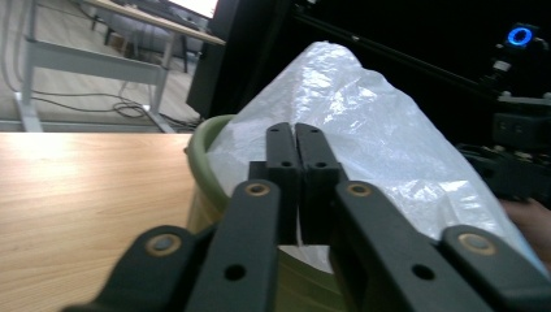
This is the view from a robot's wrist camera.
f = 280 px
Work out whether point (142, 16) or point (508, 37) is the more distant one.
1: point (508, 37) 2: point (142, 16)
2
Roughly how far is point (142, 16) from the green bin at pixel (203, 161) in the actual scene?
1: 149.3 cm 2: 225.2 cm
1
Does point (321, 163) fall at a range of less than 20 cm from the camera?
1: No 2: Yes
2
What distance separates the green bin at pixel (203, 161) from the camera?
1: 26.8 cm 2: 16.8 cm
2
